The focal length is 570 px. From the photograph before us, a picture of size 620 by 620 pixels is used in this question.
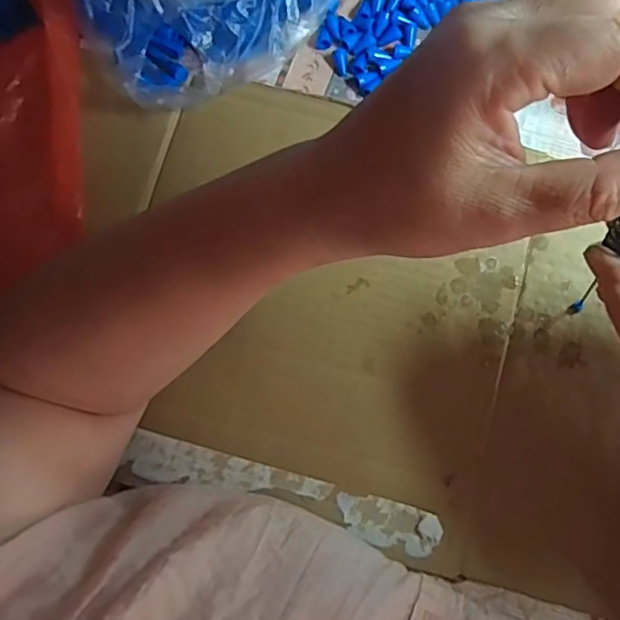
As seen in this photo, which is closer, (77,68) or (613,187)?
(613,187)

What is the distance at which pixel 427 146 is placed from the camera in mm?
153

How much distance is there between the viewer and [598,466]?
1.003 ft

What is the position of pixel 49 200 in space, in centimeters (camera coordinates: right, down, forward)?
(-15.1, -6.8, 36.9)

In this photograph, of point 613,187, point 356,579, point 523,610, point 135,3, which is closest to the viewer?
point 613,187

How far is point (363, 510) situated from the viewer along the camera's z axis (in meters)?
0.33

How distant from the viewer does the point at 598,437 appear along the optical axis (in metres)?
0.31

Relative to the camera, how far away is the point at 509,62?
13.3cm

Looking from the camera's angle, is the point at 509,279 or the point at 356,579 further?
the point at 509,279

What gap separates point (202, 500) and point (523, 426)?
17.5 cm

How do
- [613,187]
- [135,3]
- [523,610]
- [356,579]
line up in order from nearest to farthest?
[613,187] < [356,579] < [523,610] < [135,3]

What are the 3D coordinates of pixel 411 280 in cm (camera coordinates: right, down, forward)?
(6.2, -1.8, 33.6)

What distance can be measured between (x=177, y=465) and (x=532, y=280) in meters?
0.23

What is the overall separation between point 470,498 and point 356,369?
9.5cm

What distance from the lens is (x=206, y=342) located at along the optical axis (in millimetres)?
298

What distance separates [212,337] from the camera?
0.29m

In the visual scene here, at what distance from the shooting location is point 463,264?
0.33 metres

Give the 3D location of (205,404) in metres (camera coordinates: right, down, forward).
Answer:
(-0.055, 0.051, 0.346)

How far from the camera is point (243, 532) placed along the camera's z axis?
27.4 cm

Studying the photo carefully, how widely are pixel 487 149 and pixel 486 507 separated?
9.11 inches

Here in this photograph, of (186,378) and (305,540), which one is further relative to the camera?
(186,378)

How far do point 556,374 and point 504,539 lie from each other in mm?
94

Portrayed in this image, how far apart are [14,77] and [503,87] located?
0.36m
